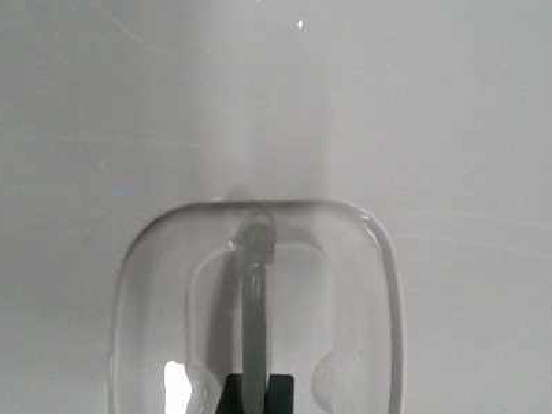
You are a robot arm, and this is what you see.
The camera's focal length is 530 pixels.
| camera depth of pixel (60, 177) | 17 centimetres |
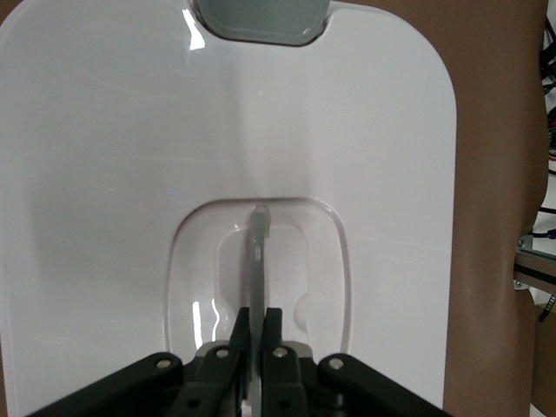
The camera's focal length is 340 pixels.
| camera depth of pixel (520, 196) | 47 centimetres |
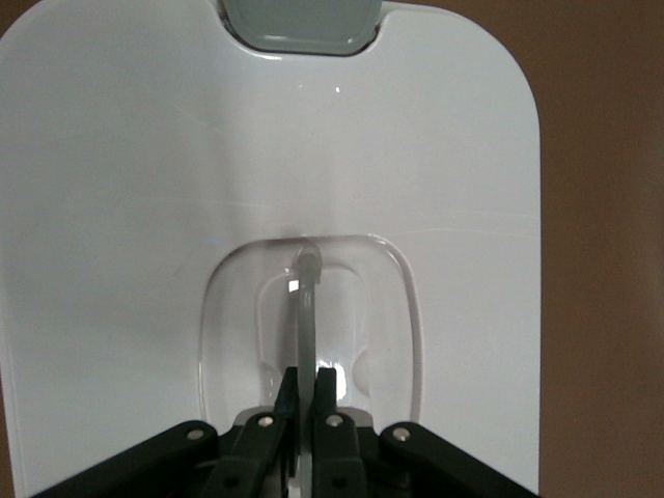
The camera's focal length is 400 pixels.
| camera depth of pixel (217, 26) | 16 centimetres |
